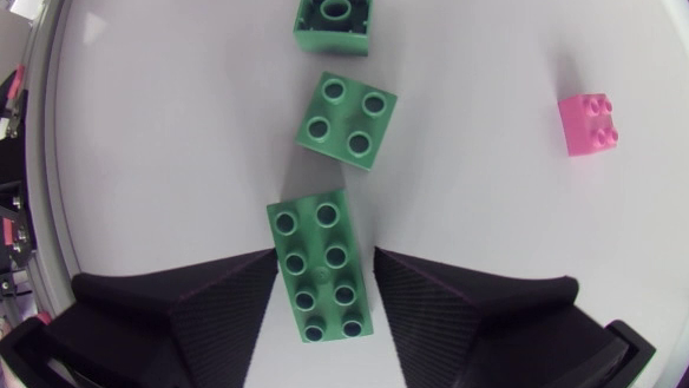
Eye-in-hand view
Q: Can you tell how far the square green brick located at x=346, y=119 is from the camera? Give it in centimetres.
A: 9.8 cm or so.
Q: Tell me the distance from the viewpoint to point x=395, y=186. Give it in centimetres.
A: It's about 11.7 cm away.
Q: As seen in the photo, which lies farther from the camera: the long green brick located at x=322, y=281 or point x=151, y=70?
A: Point x=151, y=70 is further away.
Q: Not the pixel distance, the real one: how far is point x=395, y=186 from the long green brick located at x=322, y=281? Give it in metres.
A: Close to 0.051 m.
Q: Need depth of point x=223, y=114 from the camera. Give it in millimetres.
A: Roughly 120 mm from the viewpoint.
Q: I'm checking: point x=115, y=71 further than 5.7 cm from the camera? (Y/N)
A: Y.
